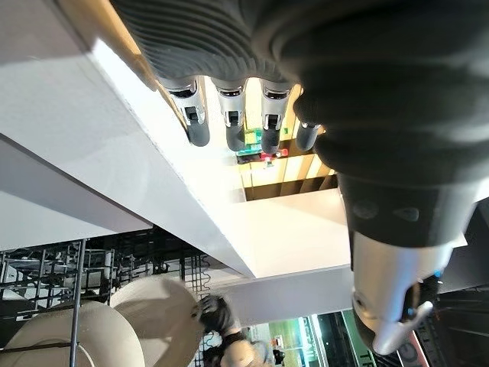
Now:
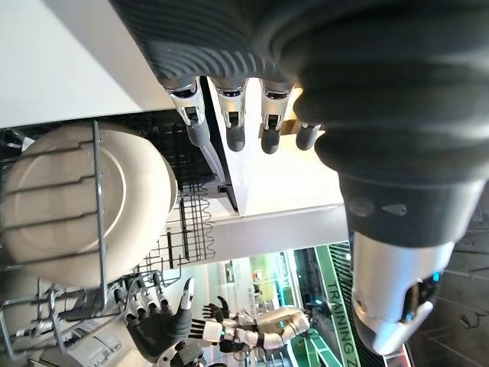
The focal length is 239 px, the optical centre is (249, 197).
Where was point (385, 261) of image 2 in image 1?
on the gripper
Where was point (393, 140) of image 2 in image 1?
on the gripper
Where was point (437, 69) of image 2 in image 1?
on the gripper
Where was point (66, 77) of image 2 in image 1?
[35, 219]
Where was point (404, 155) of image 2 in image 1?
on the gripper
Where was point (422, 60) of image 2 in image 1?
on the gripper
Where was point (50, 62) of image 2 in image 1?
[20, 212]
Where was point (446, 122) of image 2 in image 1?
on the gripper
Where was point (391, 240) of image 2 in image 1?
on the gripper
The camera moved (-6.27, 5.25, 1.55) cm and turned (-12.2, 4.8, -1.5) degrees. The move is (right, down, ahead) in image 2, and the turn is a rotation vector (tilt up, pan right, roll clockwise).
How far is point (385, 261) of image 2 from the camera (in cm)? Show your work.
Same point in image 1: it moves with the camera, so can't triangulate
Estimated depth ≈ 6.7 cm
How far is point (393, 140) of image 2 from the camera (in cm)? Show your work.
Same point in image 1: it moves with the camera, so can't triangulate
Estimated depth ≈ 5.2 cm
